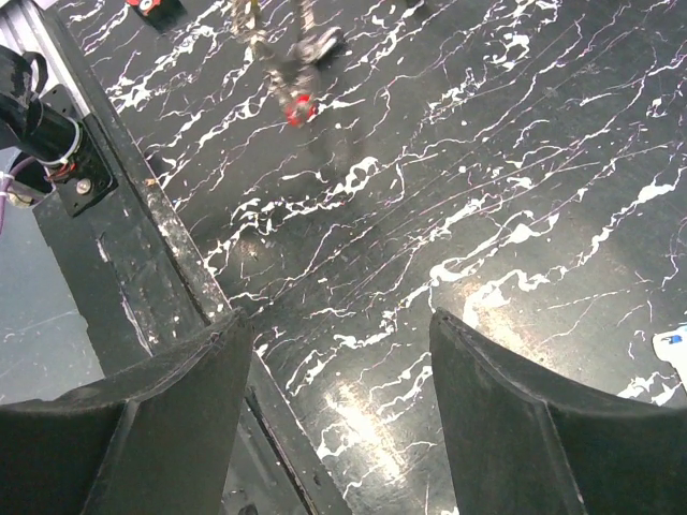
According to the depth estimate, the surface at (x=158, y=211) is 19 inches from the camera.
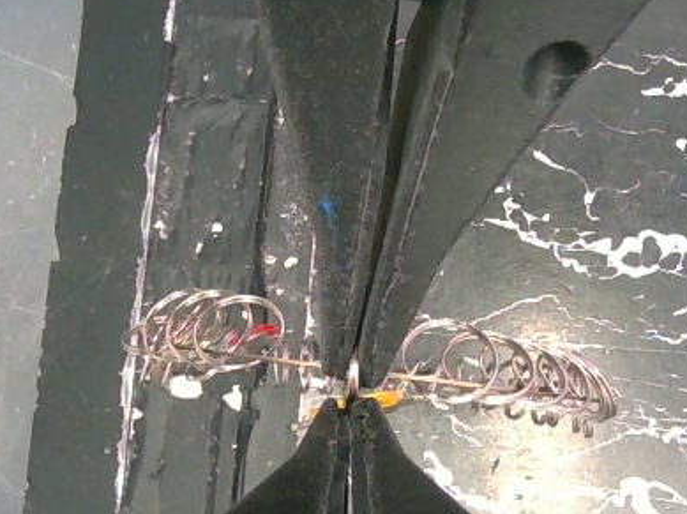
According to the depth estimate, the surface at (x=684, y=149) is 15 inches from the camera.
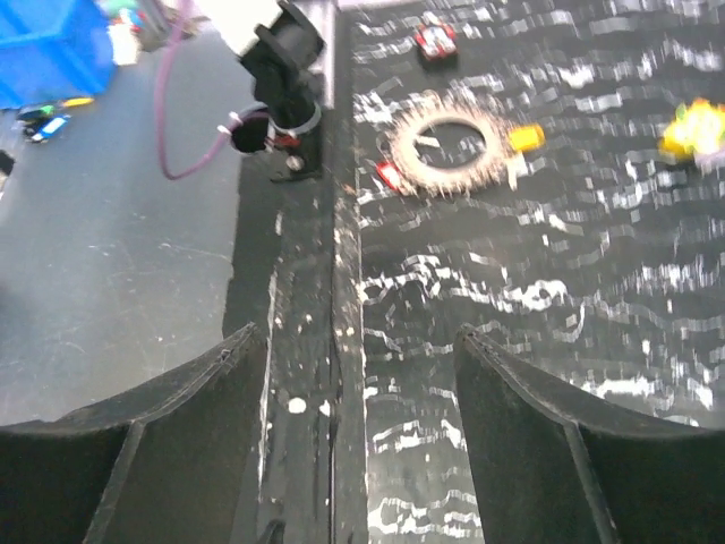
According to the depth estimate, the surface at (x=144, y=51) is 30 inches from the camera.
